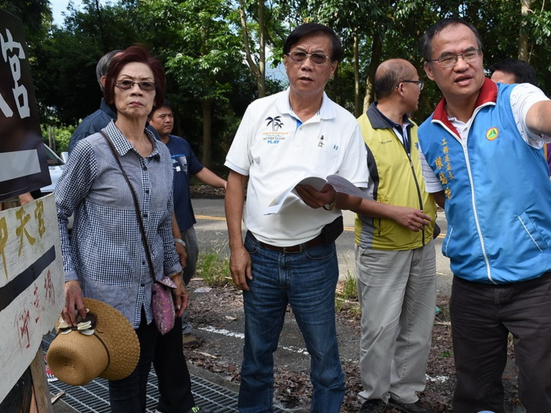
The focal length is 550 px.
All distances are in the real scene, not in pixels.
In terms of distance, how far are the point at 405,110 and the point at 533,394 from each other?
5.90 ft

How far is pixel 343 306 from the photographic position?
5272 mm

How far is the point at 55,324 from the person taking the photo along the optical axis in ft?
7.57

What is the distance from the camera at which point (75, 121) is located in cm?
2310

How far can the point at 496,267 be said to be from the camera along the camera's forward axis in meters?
2.42

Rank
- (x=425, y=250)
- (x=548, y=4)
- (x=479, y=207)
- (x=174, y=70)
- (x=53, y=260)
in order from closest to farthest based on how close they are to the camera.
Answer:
(x=53, y=260) → (x=479, y=207) → (x=425, y=250) → (x=548, y=4) → (x=174, y=70)

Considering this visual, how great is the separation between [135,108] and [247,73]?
20.7 metres

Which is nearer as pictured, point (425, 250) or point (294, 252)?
point (294, 252)

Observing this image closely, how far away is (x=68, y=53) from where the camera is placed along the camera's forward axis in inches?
847

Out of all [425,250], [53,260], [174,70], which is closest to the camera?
[53,260]

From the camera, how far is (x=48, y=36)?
24.1 meters

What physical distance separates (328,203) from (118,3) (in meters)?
23.2

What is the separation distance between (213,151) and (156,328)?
2250cm

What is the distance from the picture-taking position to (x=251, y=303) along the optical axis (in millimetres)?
2929

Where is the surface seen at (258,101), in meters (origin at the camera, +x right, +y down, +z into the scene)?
(-0.09, -0.54, 2.90)

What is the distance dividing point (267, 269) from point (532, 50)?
47.3 feet

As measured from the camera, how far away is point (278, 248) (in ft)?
9.27

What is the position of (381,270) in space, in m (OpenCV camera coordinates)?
(0.62, 0.37, 3.23)

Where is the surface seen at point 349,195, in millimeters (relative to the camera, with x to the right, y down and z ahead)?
(382, -56, 2843)

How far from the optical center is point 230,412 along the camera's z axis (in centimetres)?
338

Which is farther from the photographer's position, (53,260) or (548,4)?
(548,4)

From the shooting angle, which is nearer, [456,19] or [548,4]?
[456,19]

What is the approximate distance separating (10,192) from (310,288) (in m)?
1.56
